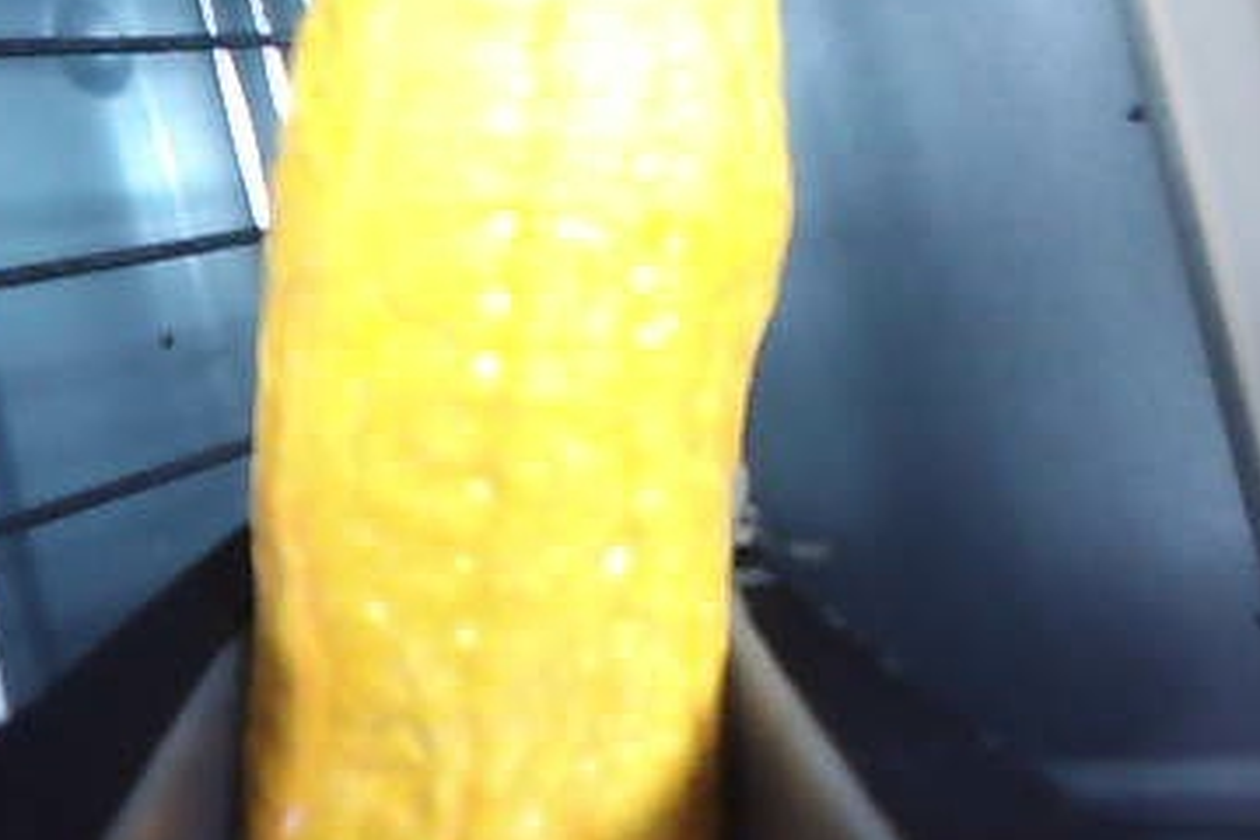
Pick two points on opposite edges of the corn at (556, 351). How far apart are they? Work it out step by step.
True size ≈ 3.3 cm
Edge pixels: (259, 330), (755, 366)
Apparent size = √((755 − 259)² + (366 − 330)²) = 497 px
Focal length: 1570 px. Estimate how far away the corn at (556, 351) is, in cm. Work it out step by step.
Depth = focal length × true size / apparent size = 1570 × 3.3 / 497 = 10.4 cm
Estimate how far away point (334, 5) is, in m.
0.102
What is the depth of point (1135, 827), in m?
0.303
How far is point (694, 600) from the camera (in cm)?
10.1
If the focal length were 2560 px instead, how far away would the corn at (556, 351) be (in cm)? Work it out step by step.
Depth = focal length × true size / apparent size = 2560 × 3.3 / 497 = 17.0 cm
